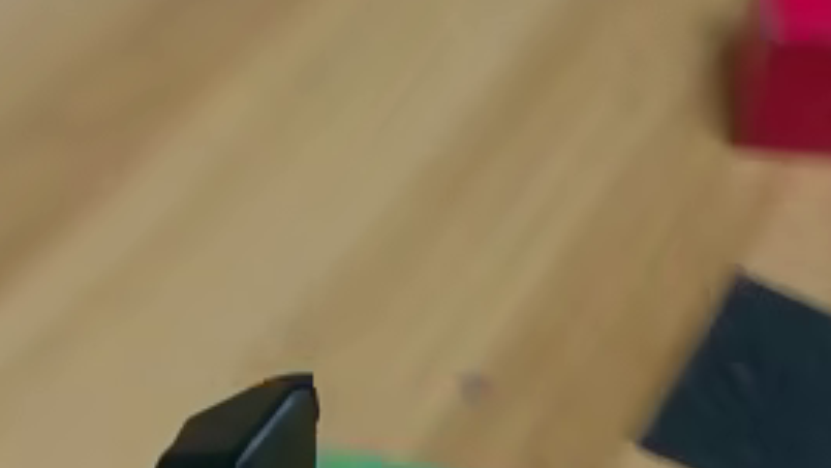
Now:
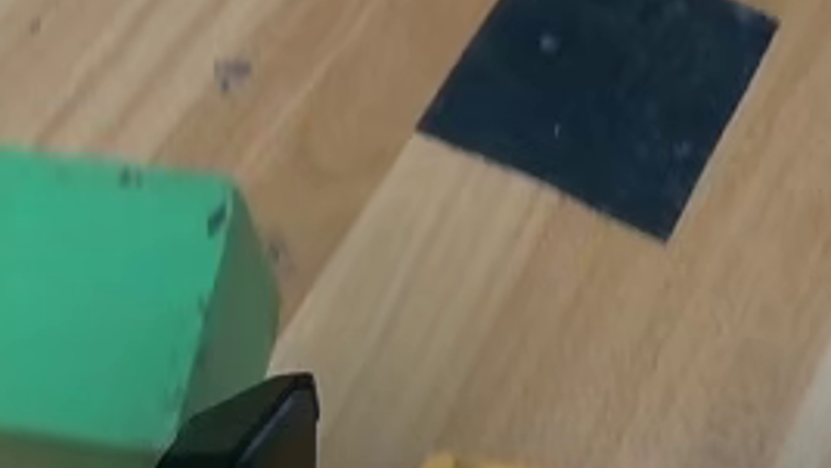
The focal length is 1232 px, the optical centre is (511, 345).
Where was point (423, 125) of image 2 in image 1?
[639, 439]
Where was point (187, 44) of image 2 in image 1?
[437, 360]
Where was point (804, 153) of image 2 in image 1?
out of view
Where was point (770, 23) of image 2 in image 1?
out of view
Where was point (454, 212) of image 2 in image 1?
out of view
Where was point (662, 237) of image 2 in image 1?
out of view
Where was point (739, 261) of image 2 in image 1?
out of view
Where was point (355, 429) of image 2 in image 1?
out of view
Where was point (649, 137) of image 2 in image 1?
[829, 460]
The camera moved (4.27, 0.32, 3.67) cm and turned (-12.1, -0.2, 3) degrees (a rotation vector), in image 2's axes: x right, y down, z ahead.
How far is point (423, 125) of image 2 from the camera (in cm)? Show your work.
Match in image 1: (639, 439)
Lens distortion: small
Corrected for the turn = (639, 439) rotated by (12.1, 0.2, -3) degrees = (642, 171)
Shift in x = 642 - 423 = 219 px
Pixels from centre = 642 - 511 = 131 px
Depth = (focal length * move right - pixels from centre * move ahead) / shift = (1232 * 4.27 - 131 * 3.67) / 219 = (5260.64 - 480.77) / 219 = 4779.87 / 219 = 21.8 cm
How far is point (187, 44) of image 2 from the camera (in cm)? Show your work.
Match in image 1: (437, 360)
Lens distortion: small
Corrected for the turn = (437, 360) rotated by (12.1, 0.2, -3) degrees = (434, 101)
Shift in x = 434 - 187 = 247 px
Pixels from centre = 434 - 511 = -77 px
Depth = (focal length * move right - pixels from centre * move ahead) / shift = (1232 * 4.27 - (-77) * 3.67) / 247 = (5260.64 - (-282.59)) / 247 = 5543.23 / 247 = 22.4 cm
